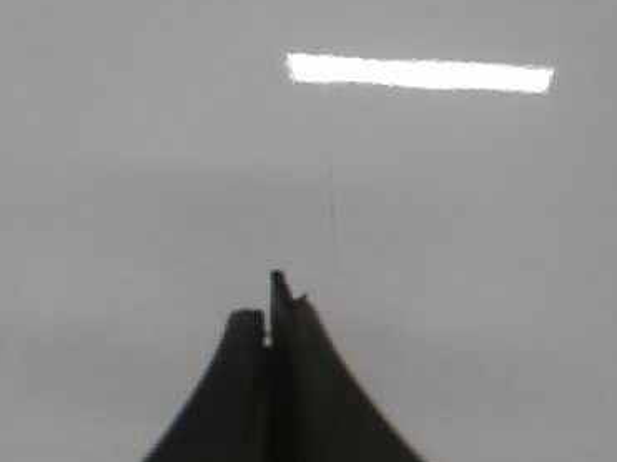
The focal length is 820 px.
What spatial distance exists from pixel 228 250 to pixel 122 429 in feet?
0.283

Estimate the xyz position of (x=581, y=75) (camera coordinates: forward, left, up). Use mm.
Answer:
(307, -101, 58)

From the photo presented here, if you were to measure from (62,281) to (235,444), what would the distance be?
0.874ft

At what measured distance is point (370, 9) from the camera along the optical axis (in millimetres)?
307

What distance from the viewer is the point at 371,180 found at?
318 millimetres

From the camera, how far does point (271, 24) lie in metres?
0.310

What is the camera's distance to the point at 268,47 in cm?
31.2

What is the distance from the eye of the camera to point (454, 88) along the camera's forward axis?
310 millimetres

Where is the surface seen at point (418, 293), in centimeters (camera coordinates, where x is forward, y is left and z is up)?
(32.5, -4.2, -2.4)

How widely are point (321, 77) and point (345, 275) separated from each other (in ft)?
0.255

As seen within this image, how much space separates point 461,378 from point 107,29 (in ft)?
0.639

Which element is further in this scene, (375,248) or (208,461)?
(375,248)

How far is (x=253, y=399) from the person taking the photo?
8.9cm

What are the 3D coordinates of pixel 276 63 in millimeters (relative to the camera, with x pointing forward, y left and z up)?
(312, 12, 65)

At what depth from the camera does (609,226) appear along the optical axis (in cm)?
31.7

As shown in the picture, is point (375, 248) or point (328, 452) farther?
point (375, 248)

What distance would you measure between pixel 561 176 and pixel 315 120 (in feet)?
0.311

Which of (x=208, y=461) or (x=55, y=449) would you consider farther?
(x=55, y=449)

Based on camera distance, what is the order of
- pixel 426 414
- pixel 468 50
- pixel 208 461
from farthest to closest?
pixel 426 414, pixel 468 50, pixel 208 461

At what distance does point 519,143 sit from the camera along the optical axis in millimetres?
313

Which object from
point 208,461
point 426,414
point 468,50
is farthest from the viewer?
point 426,414

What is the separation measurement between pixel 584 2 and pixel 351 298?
0.141m

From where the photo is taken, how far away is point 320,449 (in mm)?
80
